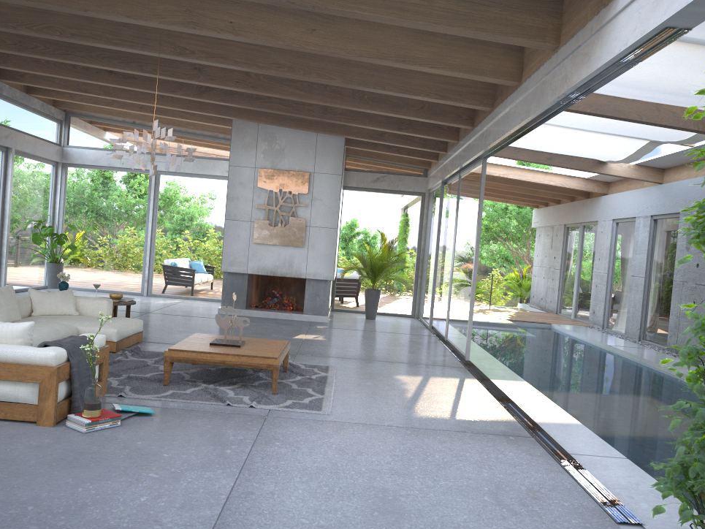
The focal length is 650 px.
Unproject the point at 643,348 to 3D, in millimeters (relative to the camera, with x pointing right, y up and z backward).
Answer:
(5274, -1514, -11742)

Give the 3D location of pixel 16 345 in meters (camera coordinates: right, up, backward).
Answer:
(-2.36, -0.57, -4.54)

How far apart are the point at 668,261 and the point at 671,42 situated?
924 centimetres

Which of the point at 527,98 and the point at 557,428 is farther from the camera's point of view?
the point at 527,98

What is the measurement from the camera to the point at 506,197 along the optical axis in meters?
19.7

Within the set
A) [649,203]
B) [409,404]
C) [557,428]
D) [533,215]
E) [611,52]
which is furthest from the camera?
[533,215]

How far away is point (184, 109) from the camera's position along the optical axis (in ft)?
36.2

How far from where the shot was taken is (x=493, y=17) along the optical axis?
5.17 m

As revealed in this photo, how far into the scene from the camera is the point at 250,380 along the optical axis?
252 inches

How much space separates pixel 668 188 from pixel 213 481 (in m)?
11.0

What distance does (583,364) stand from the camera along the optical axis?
9651mm

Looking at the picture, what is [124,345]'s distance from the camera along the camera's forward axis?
7.48 meters

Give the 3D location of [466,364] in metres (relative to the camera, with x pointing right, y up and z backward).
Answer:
(1.47, -1.30, -8.37)

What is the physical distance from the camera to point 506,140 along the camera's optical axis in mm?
7257

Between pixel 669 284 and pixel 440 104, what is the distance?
614 centimetres

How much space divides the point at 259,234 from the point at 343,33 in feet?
19.0

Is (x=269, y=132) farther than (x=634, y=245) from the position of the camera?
No

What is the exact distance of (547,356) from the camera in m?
10.2

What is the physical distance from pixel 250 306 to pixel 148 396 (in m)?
6.94

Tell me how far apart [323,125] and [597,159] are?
542 centimetres

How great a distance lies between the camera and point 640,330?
41.8ft

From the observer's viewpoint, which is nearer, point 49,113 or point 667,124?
point 667,124

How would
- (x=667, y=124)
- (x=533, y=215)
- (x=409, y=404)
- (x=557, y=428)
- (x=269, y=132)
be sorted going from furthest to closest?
(x=533, y=215) > (x=269, y=132) > (x=667, y=124) > (x=409, y=404) > (x=557, y=428)
